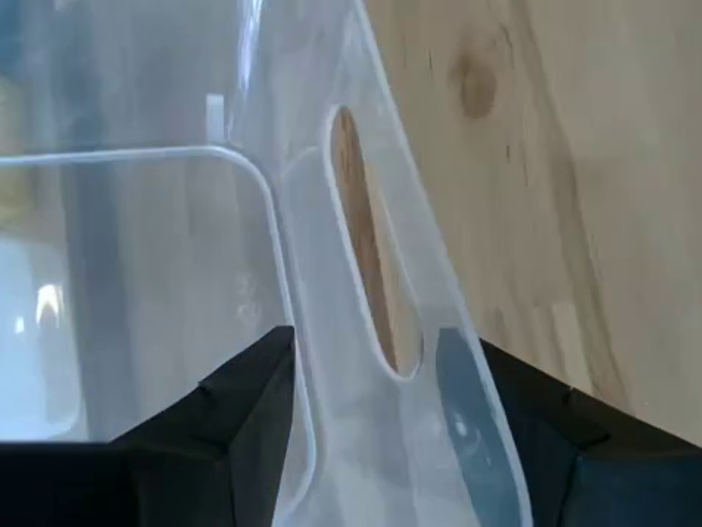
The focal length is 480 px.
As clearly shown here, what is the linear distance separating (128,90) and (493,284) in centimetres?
25.9

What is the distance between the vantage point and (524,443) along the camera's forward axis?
0.071 m

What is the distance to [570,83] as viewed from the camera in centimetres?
21.9

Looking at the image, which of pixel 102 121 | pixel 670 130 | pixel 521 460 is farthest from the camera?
pixel 102 121

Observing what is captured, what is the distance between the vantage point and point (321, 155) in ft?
0.897

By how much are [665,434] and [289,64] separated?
27.4 cm

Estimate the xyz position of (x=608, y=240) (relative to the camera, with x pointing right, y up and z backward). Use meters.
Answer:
(0.113, 0.010, -0.212)

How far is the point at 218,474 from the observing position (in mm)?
51

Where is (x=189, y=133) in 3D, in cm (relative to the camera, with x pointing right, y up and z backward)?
(-10.4, 8.4, -30.3)

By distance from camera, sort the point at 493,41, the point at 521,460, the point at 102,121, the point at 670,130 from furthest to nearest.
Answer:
the point at 102,121 → the point at 493,41 → the point at 670,130 → the point at 521,460

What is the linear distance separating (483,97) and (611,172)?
0.225 feet

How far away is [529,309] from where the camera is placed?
8.86 inches

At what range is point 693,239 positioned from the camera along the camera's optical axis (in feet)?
0.651

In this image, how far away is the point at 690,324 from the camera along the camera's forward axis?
19.9cm

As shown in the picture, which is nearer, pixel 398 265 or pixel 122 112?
pixel 398 265

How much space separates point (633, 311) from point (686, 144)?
0.235ft

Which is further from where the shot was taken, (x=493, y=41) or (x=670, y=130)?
(x=493, y=41)

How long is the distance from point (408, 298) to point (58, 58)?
27.8 cm

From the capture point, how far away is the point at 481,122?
0.235m

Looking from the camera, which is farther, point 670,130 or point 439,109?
point 439,109

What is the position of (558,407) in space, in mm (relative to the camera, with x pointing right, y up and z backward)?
(30, -21, -69)

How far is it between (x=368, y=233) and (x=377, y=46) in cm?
10.2

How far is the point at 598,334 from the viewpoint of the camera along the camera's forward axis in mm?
213
